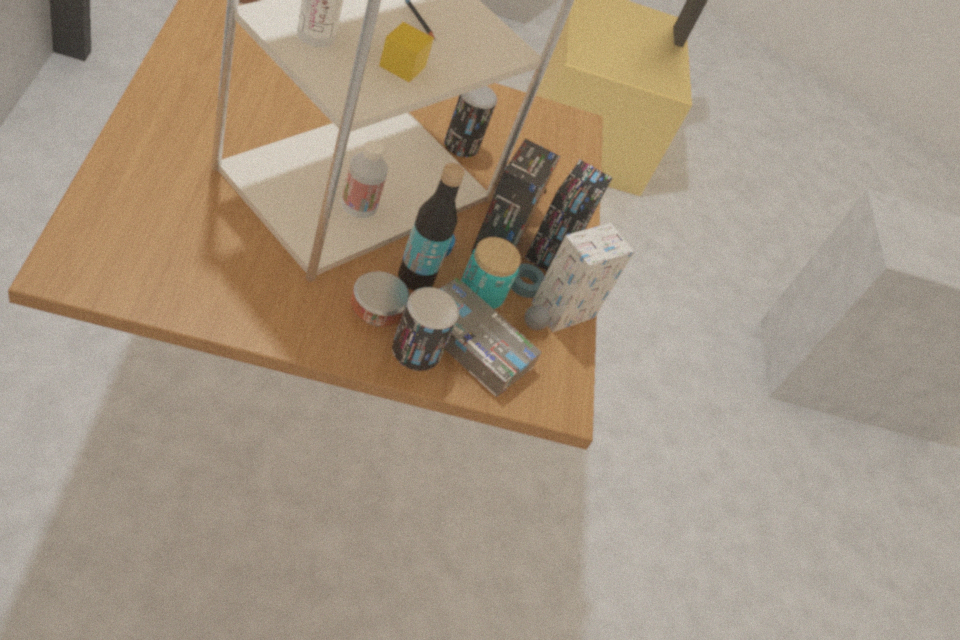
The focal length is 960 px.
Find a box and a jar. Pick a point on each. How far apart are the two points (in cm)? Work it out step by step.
Box: pixel (487, 342), depth: about 141.2 cm
Jar: pixel (492, 270), depth: about 143.4 cm
Gap in the image plane: about 10.8 cm
Depth gap = 143.4 - 141.2 = 2.2 cm
Straight-line distance = sqrt(gap in the image plane^2 + depth gap^2) = sqrt(10.8^2 + 2.2^2) = 11.0 cm
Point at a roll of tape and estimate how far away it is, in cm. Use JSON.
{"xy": [525, 287], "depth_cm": 153.4}
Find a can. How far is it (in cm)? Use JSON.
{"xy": [379, 298], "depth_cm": 141.2}
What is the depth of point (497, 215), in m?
1.50
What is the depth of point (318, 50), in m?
1.30
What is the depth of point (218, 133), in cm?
146.7
